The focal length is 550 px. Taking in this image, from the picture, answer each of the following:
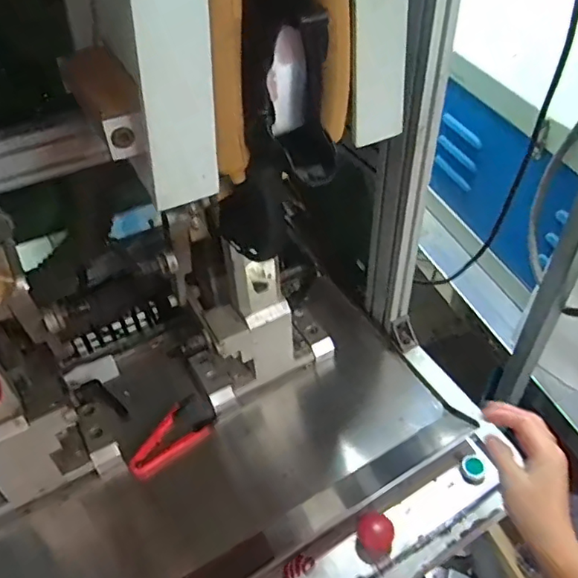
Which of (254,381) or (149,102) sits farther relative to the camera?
(254,381)

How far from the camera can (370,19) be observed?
34.9 centimetres

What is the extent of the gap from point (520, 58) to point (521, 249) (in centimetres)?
28.9

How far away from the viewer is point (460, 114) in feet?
2.898

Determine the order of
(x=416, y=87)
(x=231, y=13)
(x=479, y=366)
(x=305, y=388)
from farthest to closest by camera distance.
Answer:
(x=479, y=366)
(x=305, y=388)
(x=416, y=87)
(x=231, y=13)

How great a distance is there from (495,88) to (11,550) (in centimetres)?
87.8

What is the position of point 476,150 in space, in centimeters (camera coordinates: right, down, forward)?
(31.2, -23.0, 88.0)

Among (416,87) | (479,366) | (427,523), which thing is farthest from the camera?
(479,366)

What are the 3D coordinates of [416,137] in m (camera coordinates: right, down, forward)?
(0.131, -0.155, 0.544)

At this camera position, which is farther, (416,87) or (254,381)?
(254,381)

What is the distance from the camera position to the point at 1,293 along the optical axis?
416 mm

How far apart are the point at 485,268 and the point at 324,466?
44.1 centimetres

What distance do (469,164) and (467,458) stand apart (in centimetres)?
50.8

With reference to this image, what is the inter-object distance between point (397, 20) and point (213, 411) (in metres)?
0.486

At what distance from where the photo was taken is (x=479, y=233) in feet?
3.084

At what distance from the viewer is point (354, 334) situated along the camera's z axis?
77.3 cm

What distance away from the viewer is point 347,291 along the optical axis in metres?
0.893

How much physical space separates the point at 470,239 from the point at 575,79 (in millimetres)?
374

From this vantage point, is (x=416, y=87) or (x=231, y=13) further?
(x=416, y=87)

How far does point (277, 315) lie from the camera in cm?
62.5

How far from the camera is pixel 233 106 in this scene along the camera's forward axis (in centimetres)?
34.4

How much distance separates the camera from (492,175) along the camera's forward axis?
86.3 cm

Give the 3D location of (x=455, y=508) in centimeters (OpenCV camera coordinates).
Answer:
(18.6, 24.2, 59.6)
